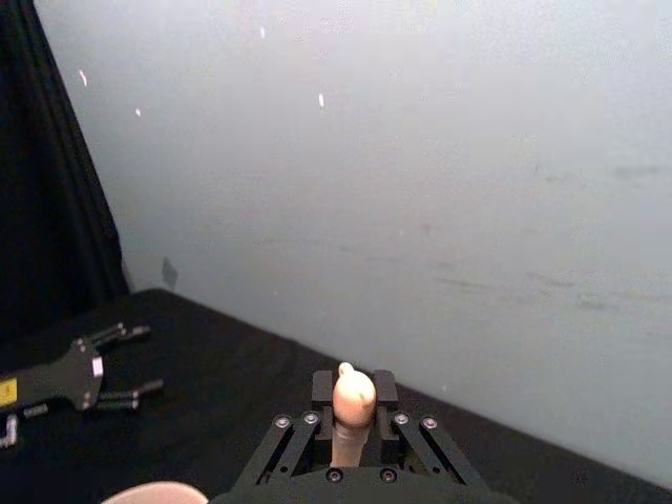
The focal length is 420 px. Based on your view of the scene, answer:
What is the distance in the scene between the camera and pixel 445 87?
1.240 ft

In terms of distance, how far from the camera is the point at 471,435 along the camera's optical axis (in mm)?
442

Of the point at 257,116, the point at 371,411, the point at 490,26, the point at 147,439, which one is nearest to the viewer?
the point at 371,411

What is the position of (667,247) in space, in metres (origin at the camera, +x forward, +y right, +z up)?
(0.314, 0.256, 0.004)

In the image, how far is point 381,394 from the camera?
5.74 inches

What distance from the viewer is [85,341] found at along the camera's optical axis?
0.430 metres

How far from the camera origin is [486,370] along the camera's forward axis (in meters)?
0.456

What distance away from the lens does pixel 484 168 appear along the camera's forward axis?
38.2cm

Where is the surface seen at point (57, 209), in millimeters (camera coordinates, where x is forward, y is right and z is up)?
(907, -613, 95)

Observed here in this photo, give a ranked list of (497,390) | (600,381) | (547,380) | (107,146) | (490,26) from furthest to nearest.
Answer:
1. (107,146)
2. (497,390)
3. (547,380)
4. (600,381)
5. (490,26)

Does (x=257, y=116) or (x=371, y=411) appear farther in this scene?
(x=257, y=116)

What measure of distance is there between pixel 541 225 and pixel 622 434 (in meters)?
0.215

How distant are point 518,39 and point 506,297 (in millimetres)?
233

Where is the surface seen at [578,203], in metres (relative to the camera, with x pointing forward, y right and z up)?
(0.343, 0.204, 0.041)

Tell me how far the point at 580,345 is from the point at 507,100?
234mm

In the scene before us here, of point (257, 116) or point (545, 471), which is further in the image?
point (257, 116)

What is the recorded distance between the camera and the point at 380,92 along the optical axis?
0.421 meters

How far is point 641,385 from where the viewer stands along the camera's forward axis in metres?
0.361

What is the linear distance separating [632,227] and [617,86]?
10.8 cm

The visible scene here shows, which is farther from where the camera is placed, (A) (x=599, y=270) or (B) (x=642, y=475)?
(B) (x=642, y=475)

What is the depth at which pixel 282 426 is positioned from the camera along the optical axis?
5.08 inches

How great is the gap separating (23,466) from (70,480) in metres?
0.073

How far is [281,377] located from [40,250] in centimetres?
68.5
